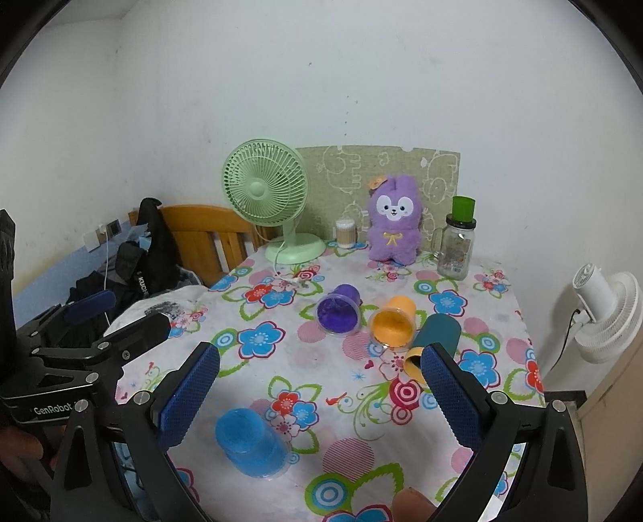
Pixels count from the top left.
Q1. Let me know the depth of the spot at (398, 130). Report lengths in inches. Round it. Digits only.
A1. 21

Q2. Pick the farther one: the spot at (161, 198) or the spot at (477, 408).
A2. spot at (161, 198)

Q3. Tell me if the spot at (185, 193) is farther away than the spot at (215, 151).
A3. Yes.

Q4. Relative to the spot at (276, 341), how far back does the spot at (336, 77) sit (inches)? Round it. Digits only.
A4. 4

